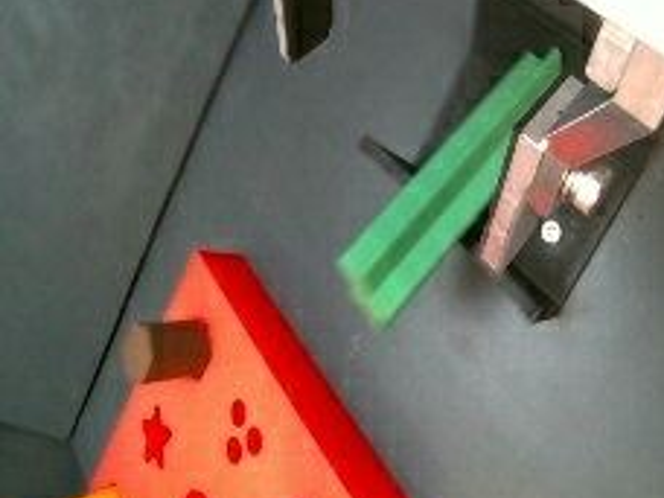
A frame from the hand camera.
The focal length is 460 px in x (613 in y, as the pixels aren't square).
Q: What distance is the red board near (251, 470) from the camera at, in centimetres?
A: I'd say 31.6 centimetres.
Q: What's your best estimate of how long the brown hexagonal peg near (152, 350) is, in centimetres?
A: Probably 5.7 centimetres.
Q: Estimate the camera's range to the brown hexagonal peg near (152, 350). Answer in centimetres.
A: That's 30.6 centimetres.
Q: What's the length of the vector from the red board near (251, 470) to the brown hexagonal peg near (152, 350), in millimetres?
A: About 92 millimetres, straight-line.
